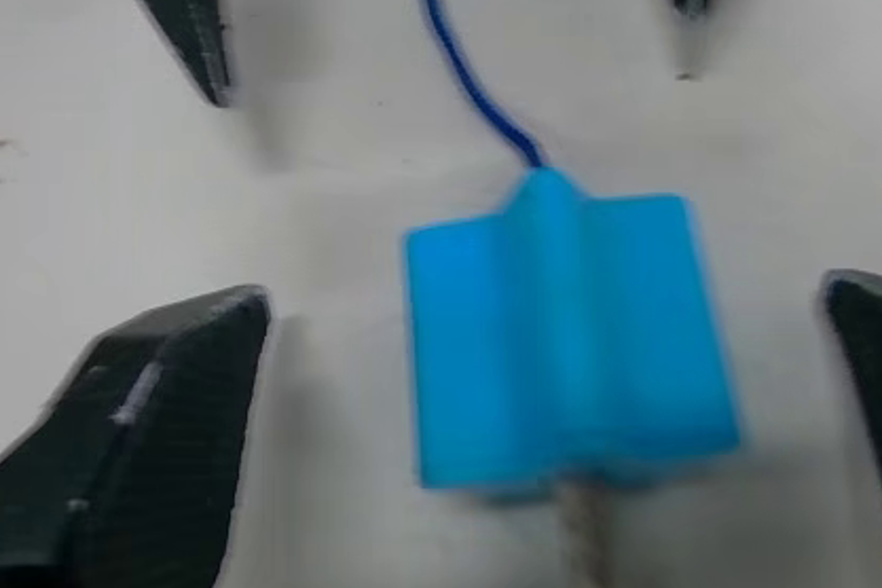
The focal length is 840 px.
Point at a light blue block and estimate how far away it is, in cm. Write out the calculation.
Location: (565, 331)
Edge pixels: (412, 338), (714, 316)
Size in the image = √((714 - 412)² + (338 - 316)²) = 303 px
Actual size ≈ 3.2 cm
Distance = focal length · actual size / size in the image = 840 · 3.2 / 303 = 8.9 cm
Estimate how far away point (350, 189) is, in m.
0.116
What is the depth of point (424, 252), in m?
0.094
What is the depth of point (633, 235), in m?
0.091
